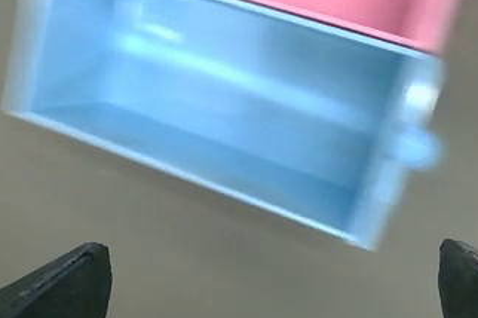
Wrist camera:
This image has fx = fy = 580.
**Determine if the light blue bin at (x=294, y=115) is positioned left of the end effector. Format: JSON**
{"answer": false}

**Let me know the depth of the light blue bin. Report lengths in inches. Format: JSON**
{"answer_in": 11.5}

